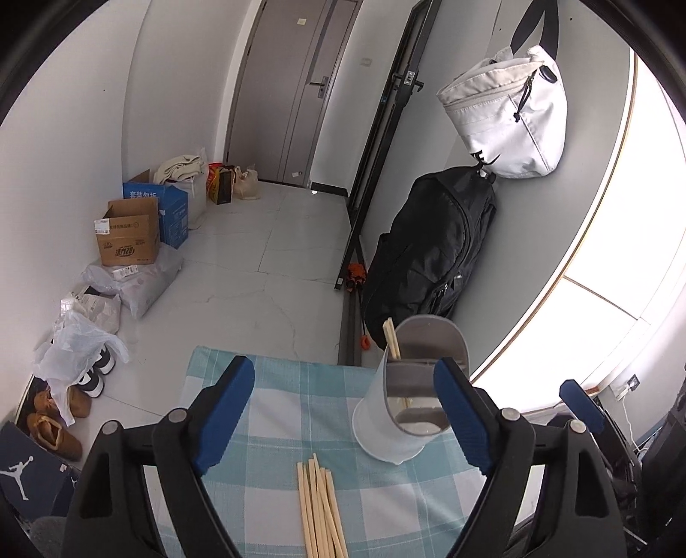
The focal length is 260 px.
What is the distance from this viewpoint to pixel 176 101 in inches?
40.44

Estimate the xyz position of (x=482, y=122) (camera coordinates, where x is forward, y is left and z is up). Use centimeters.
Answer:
(30.7, -22.1, 26.9)

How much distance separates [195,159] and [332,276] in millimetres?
976

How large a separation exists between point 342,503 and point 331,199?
233.3 centimetres

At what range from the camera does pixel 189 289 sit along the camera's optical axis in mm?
1003

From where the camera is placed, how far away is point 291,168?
88.83 inches

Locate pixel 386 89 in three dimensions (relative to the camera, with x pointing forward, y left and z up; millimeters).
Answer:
(1561, -334, 1551)

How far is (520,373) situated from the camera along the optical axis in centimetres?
52.9

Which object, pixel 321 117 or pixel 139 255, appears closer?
pixel 139 255

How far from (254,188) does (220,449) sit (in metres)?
2.08

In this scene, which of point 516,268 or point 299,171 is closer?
point 516,268

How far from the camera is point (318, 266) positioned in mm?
1383

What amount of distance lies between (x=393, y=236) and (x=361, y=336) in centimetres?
51.6

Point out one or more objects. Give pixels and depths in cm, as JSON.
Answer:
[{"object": "white bag", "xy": [510, 125], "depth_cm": 29.6}, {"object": "blue checked cloth", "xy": [292, 399], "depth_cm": 35.0}, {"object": "black backpack", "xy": [433, 249], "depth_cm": 47.9}, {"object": "white holder cup", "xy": [386, 423], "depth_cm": 25.4}]

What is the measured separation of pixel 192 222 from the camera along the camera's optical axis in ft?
4.35

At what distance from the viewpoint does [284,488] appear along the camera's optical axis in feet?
0.81

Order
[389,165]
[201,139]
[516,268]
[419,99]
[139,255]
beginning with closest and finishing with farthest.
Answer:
[516,268] < [139,255] < [419,99] < [389,165] < [201,139]

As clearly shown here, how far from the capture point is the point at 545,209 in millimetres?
345
